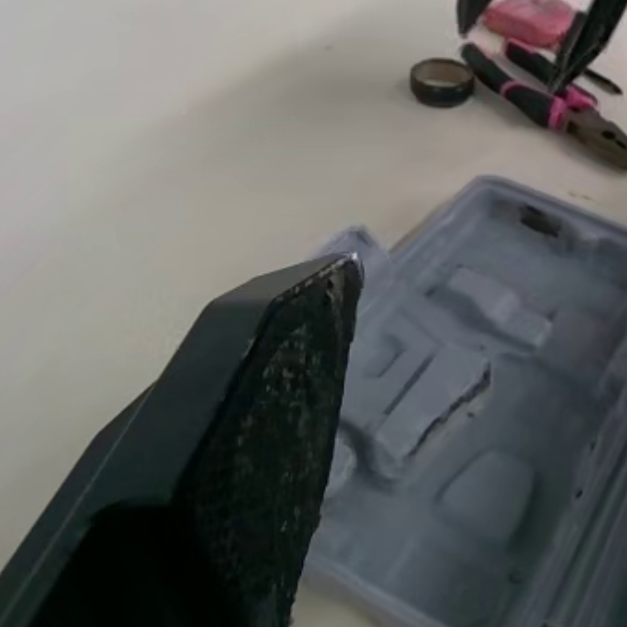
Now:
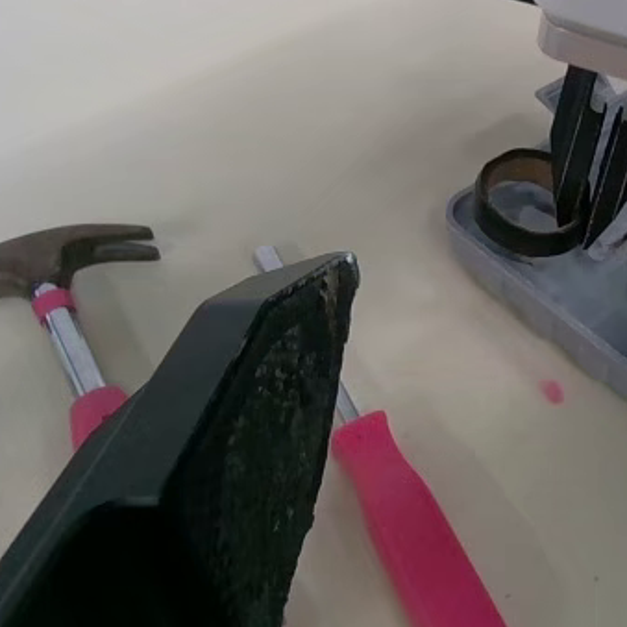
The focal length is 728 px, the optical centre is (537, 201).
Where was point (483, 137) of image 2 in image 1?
hidden
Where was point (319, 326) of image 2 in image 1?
on the gripper
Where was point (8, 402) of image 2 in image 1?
out of view
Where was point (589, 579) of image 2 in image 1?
out of view
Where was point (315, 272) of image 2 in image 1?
on the gripper
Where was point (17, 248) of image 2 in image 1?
out of view
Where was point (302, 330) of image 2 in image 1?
on the gripper
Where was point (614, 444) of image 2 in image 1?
out of view
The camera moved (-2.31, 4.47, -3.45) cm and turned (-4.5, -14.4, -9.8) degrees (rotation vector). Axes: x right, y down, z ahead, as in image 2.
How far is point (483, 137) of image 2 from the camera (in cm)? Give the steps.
Match in image 1: hidden, so can't triangulate
Estimated depth ≈ 34.2 cm
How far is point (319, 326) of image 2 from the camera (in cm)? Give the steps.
Match in image 1: it moves with the camera, so can't triangulate
Estimated depth ≈ 8.7 cm
